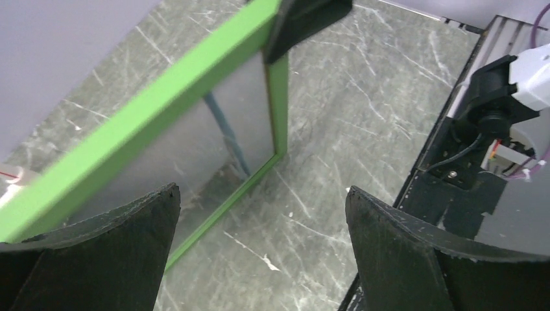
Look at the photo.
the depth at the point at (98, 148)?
16.7 centimeters
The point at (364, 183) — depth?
47.8 centimeters
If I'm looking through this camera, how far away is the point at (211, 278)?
44.7 centimeters
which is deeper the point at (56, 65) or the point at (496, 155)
the point at (56, 65)
